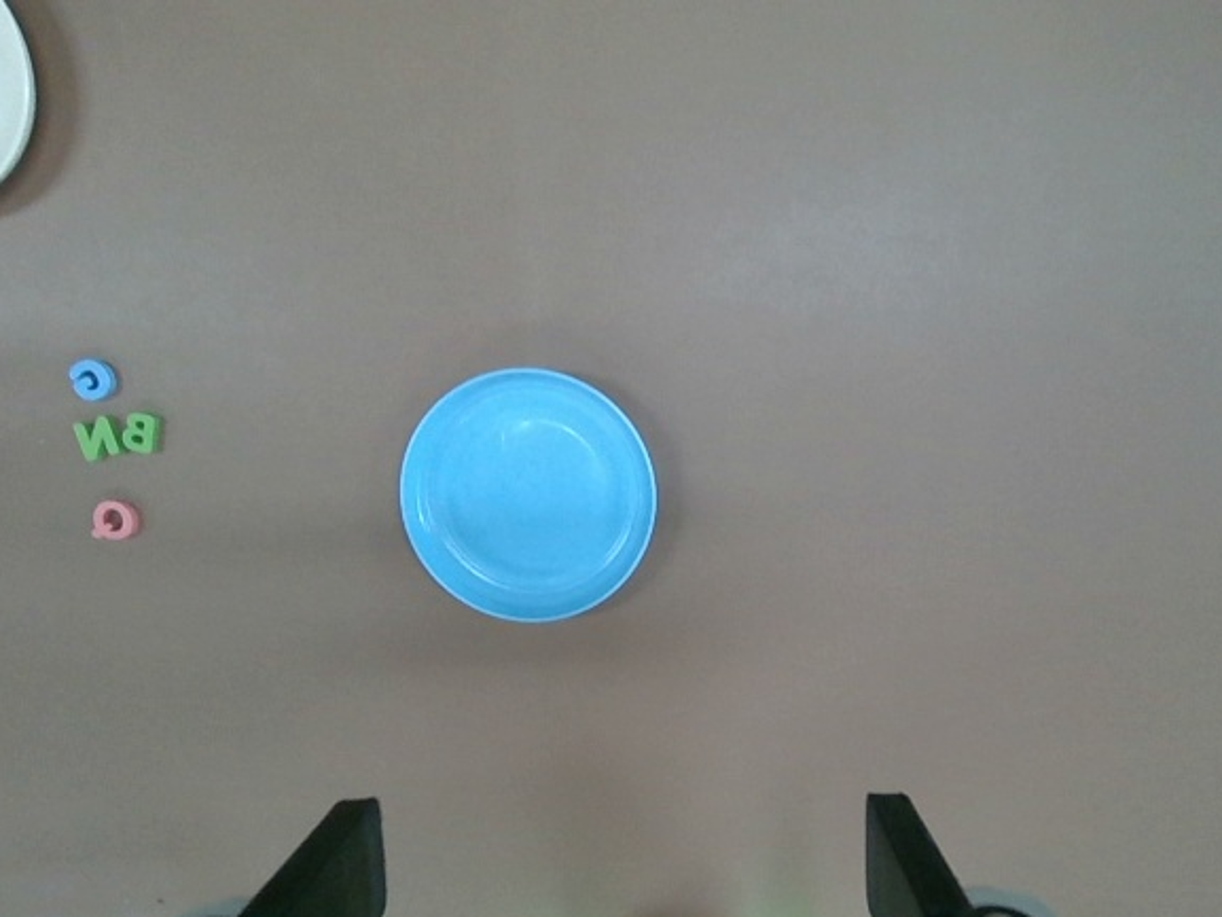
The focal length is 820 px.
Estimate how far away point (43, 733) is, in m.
0.710
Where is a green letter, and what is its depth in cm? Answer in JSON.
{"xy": [96, 435], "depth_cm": 65.5}
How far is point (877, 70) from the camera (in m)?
0.590
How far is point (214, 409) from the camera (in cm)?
65.3
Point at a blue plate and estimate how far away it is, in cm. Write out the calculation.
Position in the image: (526, 475)
Endpoints: (401, 495), (655, 495)
Size in pixels = 655 - 401 = 254 px
True size ≈ 19.7 cm
Depth = focal length × true size / size in pixels = 820 × 19.7 / 254 = 63.6 cm
